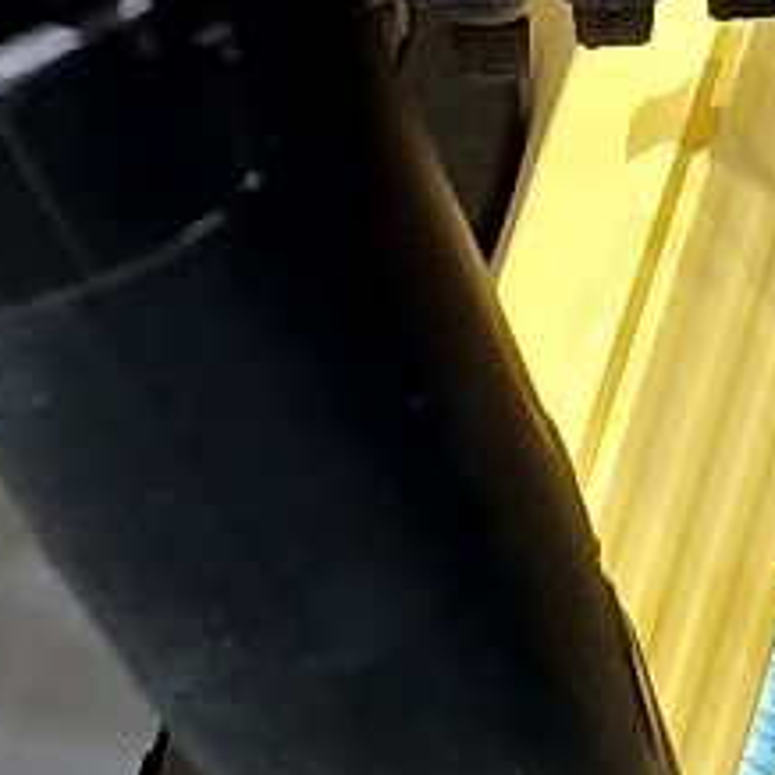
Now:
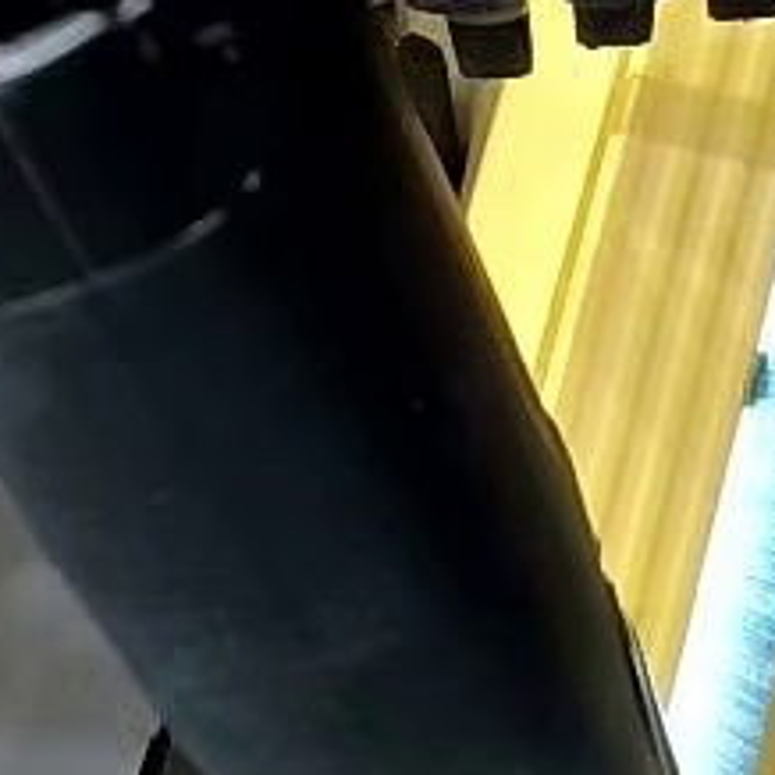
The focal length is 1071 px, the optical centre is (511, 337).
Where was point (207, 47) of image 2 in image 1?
on the gripper
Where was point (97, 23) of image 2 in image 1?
on the gripper
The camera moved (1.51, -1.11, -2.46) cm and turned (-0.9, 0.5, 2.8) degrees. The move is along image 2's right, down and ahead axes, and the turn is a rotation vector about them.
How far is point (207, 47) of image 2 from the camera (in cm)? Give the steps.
In image 1: it moves with the camera, so can't triangulate
Depth by eye ≈ 5.2 cm
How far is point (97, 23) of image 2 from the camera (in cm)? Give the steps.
In image 1: it moves with the camera, so can't triangulate
Depth by eye ≈ 5.0 cm
